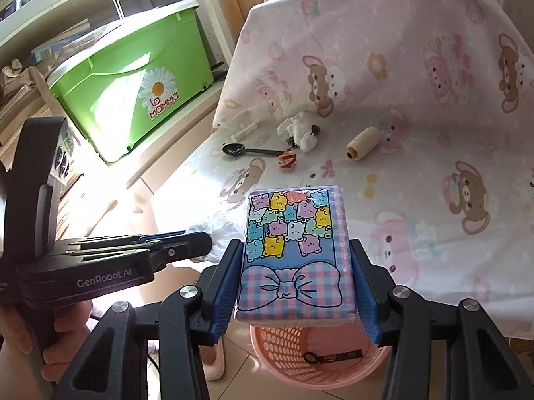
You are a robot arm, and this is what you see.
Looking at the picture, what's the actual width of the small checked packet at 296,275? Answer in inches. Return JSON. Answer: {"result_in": 2}
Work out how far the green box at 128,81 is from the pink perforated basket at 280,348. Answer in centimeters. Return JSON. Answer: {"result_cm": 65}
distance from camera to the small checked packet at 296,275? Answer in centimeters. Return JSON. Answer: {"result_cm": 10}
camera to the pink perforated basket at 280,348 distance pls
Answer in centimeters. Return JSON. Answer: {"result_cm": 39}
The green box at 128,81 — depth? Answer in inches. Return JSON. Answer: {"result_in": 17}
